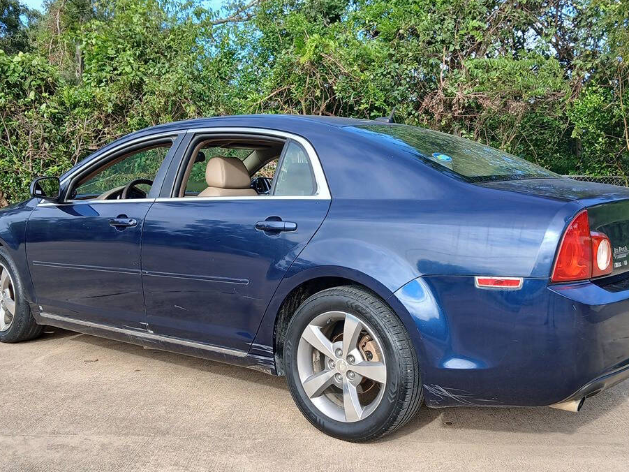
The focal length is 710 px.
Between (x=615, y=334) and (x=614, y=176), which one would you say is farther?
(x=614, y=176)

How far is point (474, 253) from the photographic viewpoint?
299 centimetres

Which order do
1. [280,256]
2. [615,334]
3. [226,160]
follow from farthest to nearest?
[226,160] > [280,256] > [615,334]

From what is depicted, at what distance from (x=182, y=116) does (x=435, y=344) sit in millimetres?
9125

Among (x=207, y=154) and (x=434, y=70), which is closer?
(x=207, y=154)

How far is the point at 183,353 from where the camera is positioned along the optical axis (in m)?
4.19

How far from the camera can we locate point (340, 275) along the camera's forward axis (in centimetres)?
334

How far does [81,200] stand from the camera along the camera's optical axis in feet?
16.0

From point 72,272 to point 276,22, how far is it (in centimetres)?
946

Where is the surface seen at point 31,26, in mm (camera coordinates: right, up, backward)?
(-11135, 8199, -28693)

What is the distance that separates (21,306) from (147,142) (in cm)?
161

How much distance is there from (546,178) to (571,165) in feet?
34.3

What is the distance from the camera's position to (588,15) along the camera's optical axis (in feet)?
45.5

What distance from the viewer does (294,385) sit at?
3588mm

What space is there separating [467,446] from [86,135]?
1000 cm

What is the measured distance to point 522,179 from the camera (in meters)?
3.62

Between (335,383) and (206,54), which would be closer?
(335,383)

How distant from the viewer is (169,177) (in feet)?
14.0

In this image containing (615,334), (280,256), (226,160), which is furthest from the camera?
(226,160)

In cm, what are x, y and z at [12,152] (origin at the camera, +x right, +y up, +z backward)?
(-503, 138, -1204)

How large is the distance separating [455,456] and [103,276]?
7.95 ft

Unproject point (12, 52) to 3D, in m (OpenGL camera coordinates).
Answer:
(-10.99, 6.66, -26.58)

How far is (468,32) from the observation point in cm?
1234
